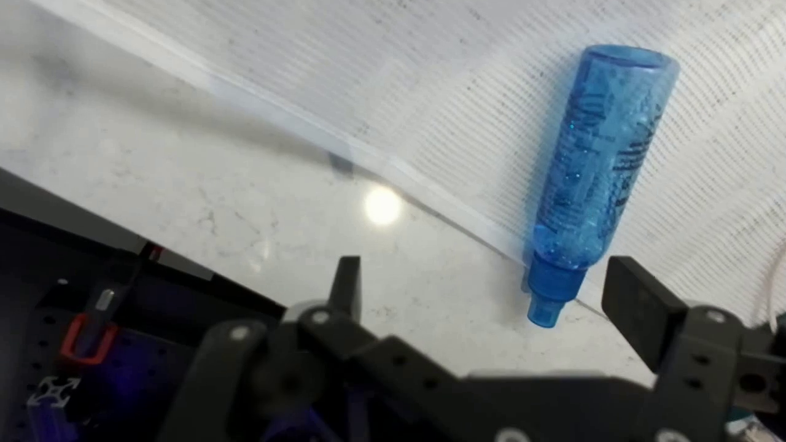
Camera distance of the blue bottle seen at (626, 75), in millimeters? 145 mm
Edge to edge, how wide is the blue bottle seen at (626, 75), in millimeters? 30 mm
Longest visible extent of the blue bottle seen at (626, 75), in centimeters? 12.1 cm
